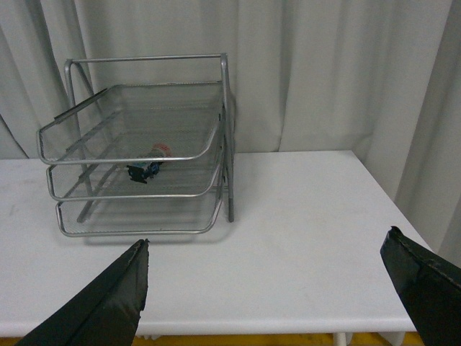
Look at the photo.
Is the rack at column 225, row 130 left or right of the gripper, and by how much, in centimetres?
Left 1.9 cm.
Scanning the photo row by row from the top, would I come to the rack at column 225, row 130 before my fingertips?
Yes.
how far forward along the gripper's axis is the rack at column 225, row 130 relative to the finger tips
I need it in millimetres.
~382 mm.
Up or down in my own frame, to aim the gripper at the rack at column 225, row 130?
Down.
